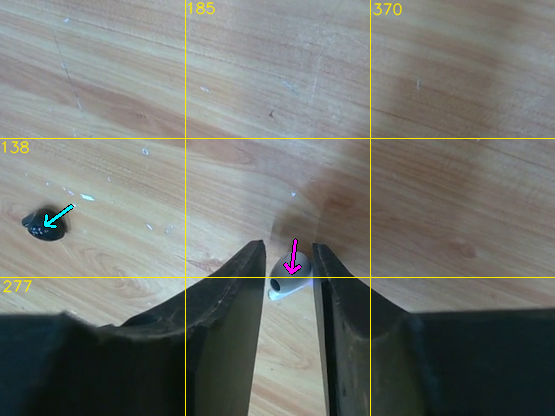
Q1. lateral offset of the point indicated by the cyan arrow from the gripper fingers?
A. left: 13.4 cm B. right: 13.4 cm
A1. A

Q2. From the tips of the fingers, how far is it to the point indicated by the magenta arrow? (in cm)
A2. 0.9 cm

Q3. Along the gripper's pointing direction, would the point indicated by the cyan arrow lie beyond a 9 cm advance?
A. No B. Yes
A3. A

